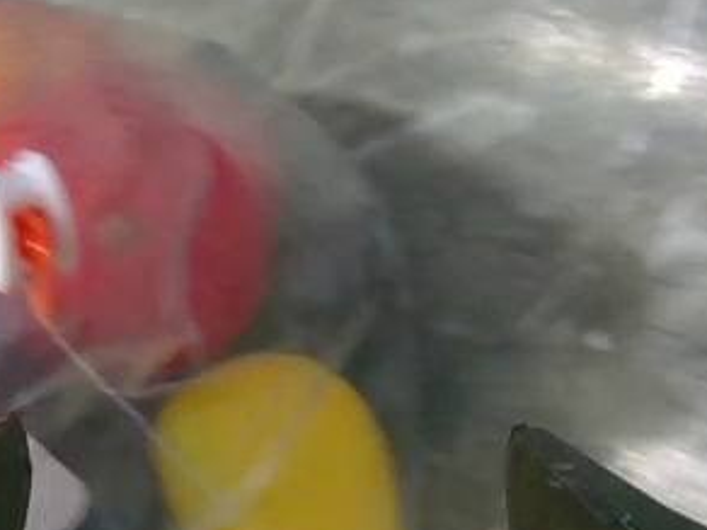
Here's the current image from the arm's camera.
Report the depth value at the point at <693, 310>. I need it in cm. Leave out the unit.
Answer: 25.5
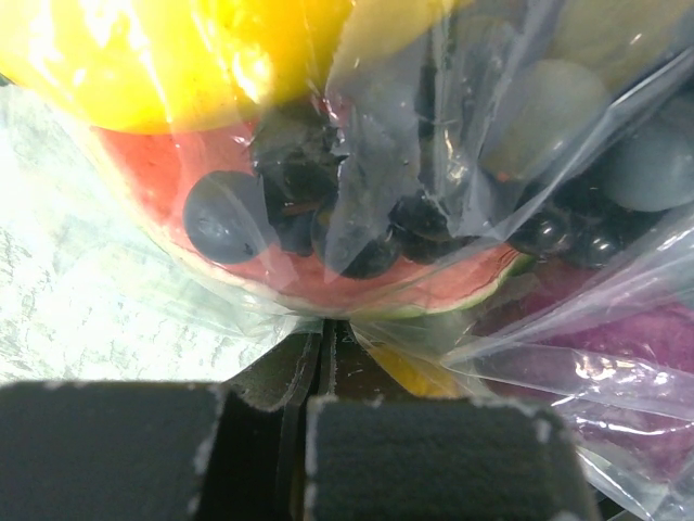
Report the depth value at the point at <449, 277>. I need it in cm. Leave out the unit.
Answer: 10.4
